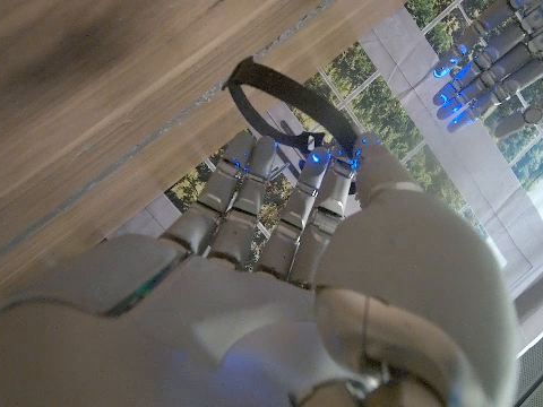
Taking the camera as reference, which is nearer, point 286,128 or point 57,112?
point 57,112

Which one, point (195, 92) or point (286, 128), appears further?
point (286, 128)

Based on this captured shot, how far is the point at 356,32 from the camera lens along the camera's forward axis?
538 mm

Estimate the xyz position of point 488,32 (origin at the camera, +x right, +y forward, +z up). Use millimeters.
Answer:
(215, 230, 157)

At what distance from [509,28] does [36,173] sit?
45.0 cm

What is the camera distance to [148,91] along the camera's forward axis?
9.91 inches

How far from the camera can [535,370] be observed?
1.04 metres

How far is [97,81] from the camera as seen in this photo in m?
0.20

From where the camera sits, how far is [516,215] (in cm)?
60.8

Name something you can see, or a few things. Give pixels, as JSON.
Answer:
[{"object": "black velcro strap", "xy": [275, 101]}]

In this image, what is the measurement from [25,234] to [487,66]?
536mm

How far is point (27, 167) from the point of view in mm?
237

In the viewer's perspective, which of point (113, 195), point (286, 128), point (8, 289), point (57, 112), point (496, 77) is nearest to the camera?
point (57, 112)

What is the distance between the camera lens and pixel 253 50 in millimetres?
313

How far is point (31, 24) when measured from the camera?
0.482 feet

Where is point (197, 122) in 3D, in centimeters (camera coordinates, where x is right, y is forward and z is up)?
(-10.3, 38.3, 10.7)

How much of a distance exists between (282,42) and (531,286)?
33.82 inches

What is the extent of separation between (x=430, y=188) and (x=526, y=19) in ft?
1.48
